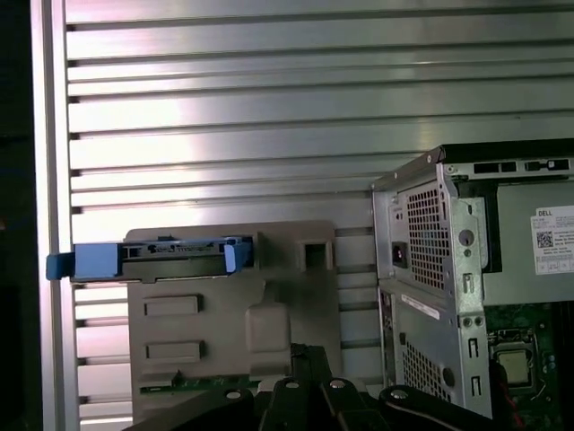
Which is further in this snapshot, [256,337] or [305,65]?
[305,65]

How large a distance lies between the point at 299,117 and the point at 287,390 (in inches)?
12.65

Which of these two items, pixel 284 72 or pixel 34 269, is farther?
pixel 34 269

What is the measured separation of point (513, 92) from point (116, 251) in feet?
1.409

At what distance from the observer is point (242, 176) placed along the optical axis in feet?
1.247

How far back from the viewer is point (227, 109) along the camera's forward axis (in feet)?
1.254

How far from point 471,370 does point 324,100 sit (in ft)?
0.954

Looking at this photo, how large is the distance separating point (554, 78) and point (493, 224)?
301 mm

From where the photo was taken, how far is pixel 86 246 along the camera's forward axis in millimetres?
216

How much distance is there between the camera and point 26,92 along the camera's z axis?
118.7 centimetres

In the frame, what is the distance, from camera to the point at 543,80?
393mm

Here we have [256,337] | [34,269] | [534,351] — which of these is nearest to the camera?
[256,337]

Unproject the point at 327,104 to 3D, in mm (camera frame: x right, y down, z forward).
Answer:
(44, -125, 385)

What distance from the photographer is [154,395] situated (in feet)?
1.113

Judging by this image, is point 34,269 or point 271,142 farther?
point 34,269

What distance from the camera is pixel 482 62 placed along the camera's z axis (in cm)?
39.2

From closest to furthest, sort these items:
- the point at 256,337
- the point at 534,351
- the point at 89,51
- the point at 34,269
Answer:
the point at 256,337
the point at 534,351
the point at 89,51
the point at 34,269

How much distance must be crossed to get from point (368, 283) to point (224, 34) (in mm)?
311

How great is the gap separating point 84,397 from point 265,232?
255 mm

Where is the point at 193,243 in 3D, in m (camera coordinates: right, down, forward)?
(-0.060, 0.015, 0.225)

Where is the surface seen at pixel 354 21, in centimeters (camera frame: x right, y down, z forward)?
(7.4, -21.9, 38.9)

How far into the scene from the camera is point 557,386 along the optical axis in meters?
0.359

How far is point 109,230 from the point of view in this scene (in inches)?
14.74
